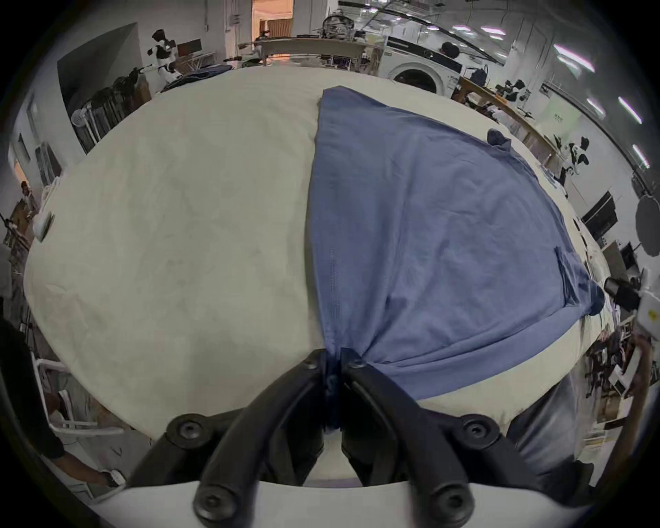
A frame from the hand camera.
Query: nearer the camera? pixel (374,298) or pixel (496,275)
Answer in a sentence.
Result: Out of pixel (374,298) and pixel (496,275), closest to the camera is pixel (374,298).
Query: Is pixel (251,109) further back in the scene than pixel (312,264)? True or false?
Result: true
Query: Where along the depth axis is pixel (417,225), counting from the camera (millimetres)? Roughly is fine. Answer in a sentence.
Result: From where the picture was taken, pixel (417,225) is about 202 millimetres away.
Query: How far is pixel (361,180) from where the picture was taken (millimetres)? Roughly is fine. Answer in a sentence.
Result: The depth at pixel (361,180) is 204 millimetres.
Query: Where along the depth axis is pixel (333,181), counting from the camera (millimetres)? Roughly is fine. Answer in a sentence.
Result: Looking through the camera, pixel (333,181) is about 196 millimetres away.
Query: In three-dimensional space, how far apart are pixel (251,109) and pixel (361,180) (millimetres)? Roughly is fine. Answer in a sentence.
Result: Measured in 3D, the distance from pixel (251,109) to pixel (361,180) is 250 millimetres.
